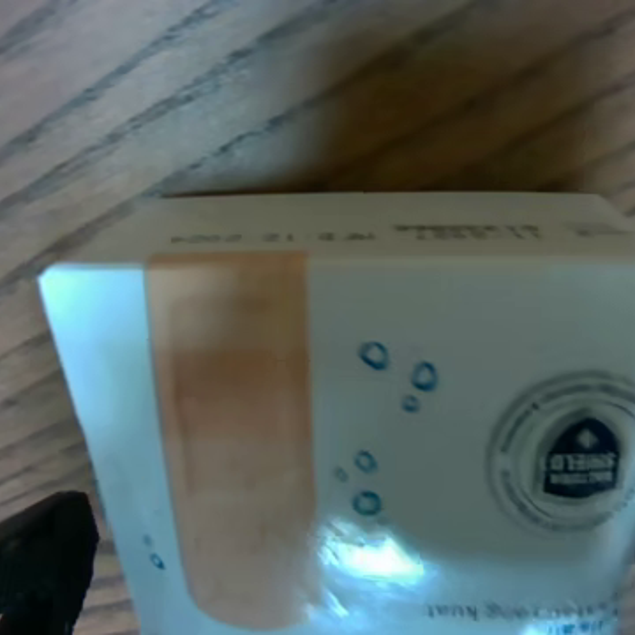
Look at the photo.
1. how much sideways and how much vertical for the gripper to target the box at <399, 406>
Just 5 millimeters to the right and 33 millimeters up.
